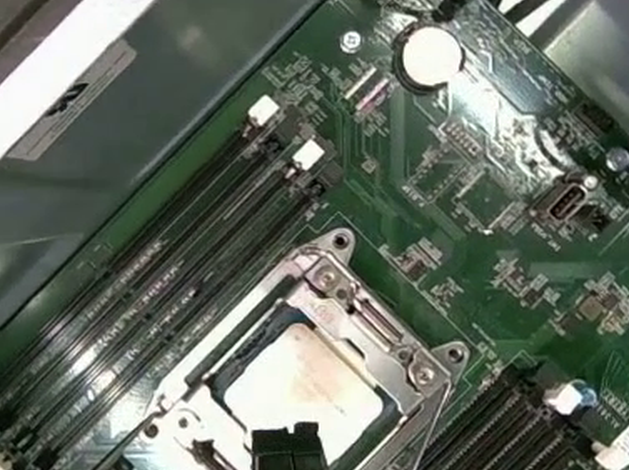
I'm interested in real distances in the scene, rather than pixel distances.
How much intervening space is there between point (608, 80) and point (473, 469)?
5.81 inches

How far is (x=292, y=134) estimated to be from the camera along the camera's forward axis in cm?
21.2

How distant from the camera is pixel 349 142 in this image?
0.232 meters

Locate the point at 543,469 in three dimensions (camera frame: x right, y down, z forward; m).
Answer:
(0.076, 0.079, 0.235)

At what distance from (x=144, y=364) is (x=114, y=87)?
0.412 ft

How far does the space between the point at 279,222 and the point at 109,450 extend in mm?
100

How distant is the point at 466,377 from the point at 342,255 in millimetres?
60

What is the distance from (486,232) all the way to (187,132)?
109 millimetres

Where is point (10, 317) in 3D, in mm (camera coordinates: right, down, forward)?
(-108, 29, 227)

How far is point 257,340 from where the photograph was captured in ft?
0.756

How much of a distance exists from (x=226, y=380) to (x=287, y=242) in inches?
2.05

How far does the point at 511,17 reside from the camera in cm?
24.6

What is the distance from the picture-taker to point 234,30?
0.553 ft

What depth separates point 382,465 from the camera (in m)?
0.235

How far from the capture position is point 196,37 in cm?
14.7

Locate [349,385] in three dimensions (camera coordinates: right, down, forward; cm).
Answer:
(1.1, 5.0, 22.7)

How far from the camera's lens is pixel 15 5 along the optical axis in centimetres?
7.8

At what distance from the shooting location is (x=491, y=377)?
0.239m
